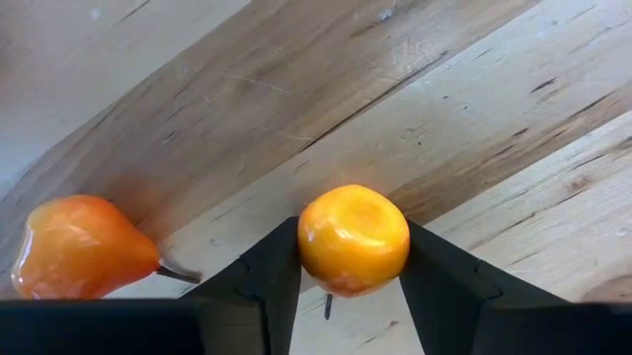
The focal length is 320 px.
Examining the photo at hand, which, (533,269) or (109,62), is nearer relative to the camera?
(109,62)

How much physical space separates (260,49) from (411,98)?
0.156 feet

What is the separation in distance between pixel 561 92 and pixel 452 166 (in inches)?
1.54

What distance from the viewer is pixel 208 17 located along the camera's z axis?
0.09 meters

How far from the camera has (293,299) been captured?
0.09m

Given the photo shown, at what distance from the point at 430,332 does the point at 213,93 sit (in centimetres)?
8.9

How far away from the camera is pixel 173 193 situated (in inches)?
4.19

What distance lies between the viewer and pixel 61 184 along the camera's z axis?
10.5 cm

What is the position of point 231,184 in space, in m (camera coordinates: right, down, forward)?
(-0.029, 0.002, 0.106)

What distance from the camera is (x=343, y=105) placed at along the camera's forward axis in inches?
3.88

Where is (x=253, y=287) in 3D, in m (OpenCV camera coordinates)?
(-0.013, 0.021, 0.062)

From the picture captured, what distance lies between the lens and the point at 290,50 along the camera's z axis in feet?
0.31

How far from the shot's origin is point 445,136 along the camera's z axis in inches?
4.00

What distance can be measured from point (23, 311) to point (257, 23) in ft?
0.27

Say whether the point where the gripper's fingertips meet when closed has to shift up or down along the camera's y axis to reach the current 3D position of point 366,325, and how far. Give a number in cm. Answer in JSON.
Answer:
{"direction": "down", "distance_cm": 3.7}

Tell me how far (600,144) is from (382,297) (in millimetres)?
89

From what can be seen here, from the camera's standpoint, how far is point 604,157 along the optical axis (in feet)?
0.34

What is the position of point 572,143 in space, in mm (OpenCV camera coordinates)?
(82, -12, 102)

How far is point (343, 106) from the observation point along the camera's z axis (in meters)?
0.10

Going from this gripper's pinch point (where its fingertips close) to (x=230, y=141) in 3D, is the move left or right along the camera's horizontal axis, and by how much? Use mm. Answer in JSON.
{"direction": "left", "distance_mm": 38}

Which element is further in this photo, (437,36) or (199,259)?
(199,259)

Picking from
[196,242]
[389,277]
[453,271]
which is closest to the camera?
[453,271]

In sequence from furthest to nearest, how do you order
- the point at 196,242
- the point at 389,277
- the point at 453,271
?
the point at 196,242
the point at 389,277
the point at 453,271

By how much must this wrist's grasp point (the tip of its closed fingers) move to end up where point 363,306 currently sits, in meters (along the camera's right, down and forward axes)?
(0.007, 0.028, 0.011)

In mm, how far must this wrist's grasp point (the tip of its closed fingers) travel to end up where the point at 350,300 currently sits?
28

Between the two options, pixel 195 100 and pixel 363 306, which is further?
pixel 363 306

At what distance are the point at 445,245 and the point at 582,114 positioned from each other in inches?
2.57
